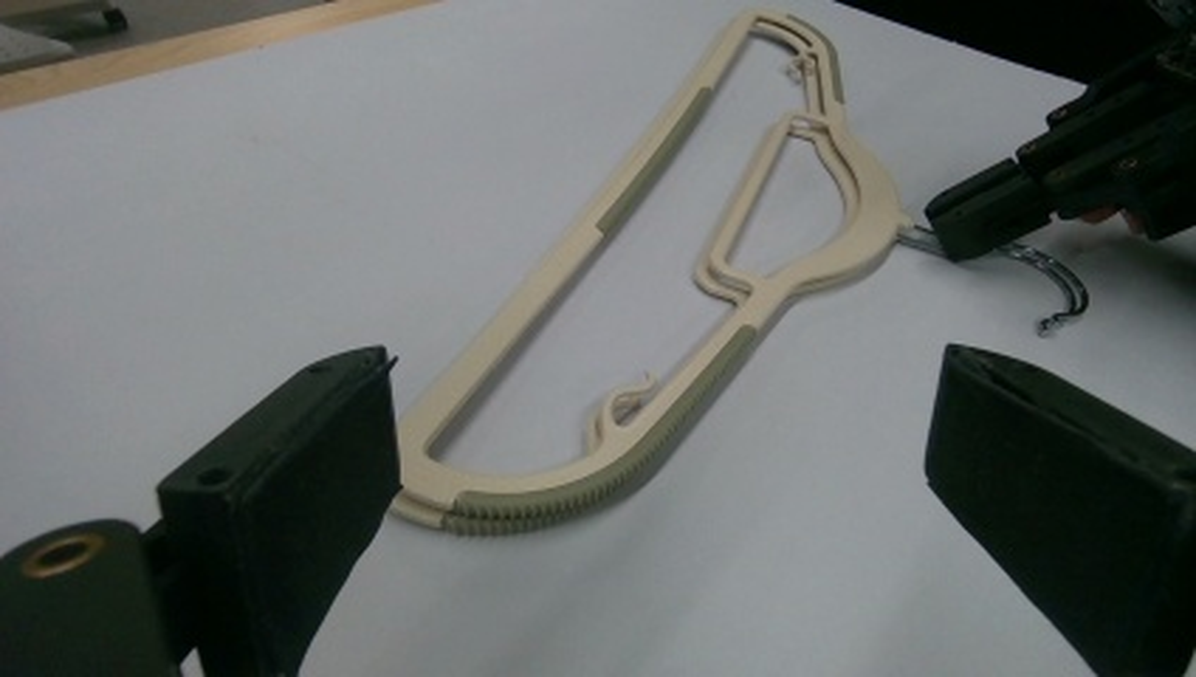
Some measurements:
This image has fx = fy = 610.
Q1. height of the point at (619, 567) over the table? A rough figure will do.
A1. 0 mm.

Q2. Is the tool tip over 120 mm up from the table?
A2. No.

